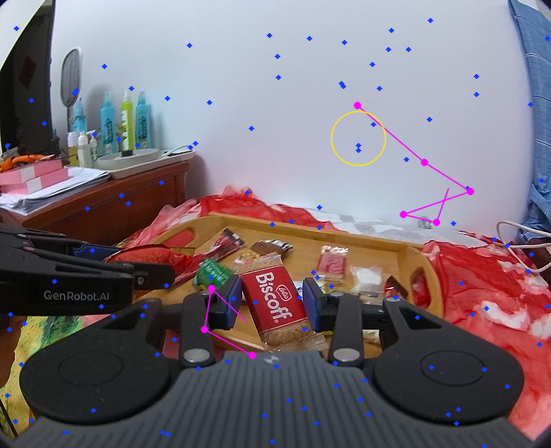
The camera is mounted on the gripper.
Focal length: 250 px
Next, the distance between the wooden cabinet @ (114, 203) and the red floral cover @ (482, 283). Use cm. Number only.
69.4

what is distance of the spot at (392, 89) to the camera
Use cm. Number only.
49.9

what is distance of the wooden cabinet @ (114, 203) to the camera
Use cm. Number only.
46.3

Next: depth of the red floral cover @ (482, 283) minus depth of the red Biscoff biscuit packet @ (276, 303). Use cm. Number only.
16.2

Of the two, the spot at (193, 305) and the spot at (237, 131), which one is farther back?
spot at (237, 131)

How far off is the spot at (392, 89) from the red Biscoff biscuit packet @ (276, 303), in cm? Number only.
57.9

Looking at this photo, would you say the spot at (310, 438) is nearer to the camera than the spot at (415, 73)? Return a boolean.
true

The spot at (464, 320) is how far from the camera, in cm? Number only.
22.0

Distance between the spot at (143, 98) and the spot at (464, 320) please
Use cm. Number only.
91.0

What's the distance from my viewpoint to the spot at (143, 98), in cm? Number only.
66.1

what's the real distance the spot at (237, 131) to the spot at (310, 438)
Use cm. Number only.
70.6

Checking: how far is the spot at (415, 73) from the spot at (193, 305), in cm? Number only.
64.3

